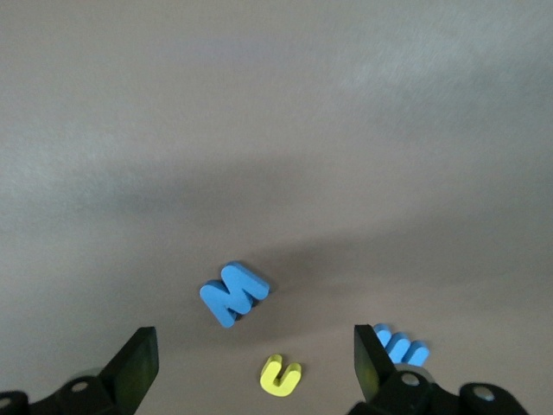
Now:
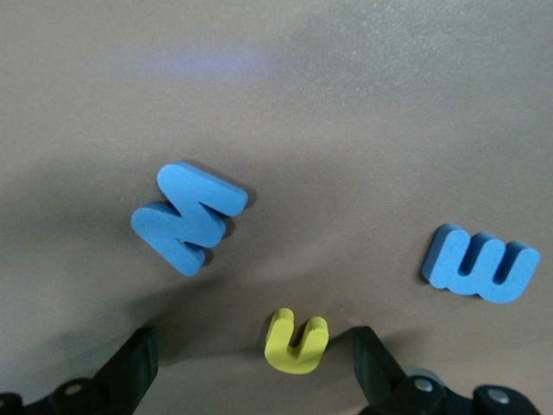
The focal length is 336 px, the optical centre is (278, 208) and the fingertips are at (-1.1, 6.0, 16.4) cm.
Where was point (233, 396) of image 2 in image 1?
[234, 403]
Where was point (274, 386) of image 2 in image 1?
[261, 401]
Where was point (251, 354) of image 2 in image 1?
[251, 378]
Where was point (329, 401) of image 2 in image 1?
out of view
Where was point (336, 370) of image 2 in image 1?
[303, 397]
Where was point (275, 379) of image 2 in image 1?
[263, 398]
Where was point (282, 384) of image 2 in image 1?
[267, 402]
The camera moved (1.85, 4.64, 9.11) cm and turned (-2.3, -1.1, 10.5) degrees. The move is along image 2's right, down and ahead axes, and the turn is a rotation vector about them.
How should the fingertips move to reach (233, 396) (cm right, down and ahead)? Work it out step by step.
Same point in image 1: (234, 403)
Lens distortion: small
Corrected for the turn = (234, 403) rotated by (2.3, 1.1, -10.5) degrees = (276, 389)
Shift in x = 276 − 233 = 43 px
Pixels from centre = 276 − 278 = -2 px
Depth = (focal length × move right − pixels from centre × move ahead) ÷ shift = (336 × 1.85 − (-2) × 9.11) ÷ 43 = (621.6 − (-18.22)) ÷ 43 = 639.82 ÷ 43 = 14.9 cm
Right of the camera = (x − centre x) × depth ÷ focal length = (233 − 278) × 14.9 ÷ 336 = -2.0 cm
Down from the camera = (y − centre y) × depth ÷ focal length = (396 − 208) × 14.9 ÷ 336 = 8.3 cm
From the fingertips = (right, down, depth) − fingertips = (-2.0, 8.3, 14.9) − (-1.1, 6.0, 16.4) = (-0.9, 2.3, -1.5) cm
Is that point where the fingertips would close? no
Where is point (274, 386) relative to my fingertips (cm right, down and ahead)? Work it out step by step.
Same point in image 1: (261, 401)
Lens distortion: small
Corrected for the turn = (261, 401) rotated by (2.3, 1.1, -10.5) degrees = (301, 383)
Shift in x = 301 − 274 = 27 px
Pixels from centre = 301 − 278 = 23 px
Depth = (focal length × move right − pixels from centre × move ahead) ÷ shift = (336 × 1.85 − 23 × 9.11) ÷ 27 = (621.6 − 209.53) ÷ 27 = 412.07 ÷ 27 = 15.3 cm
Right of the camera = (x − centre x) × depth ÷ focal length = (274 − 278) × 15.3 ÷ 336 = -0.2 cm
Down from the camera = (y − centre y) × depth ÷ focal length = (386 − 208) × 15.3 ÷ 336 = 8.1 cm
From the fingertips = (right, down, depth) − fingertips = (-0.2, 8.1, 15.3) − (-1.1, 6.0, 16.4) = (0.9, 2.1, -1.1) cm
Is that point where the fingertips would close? no
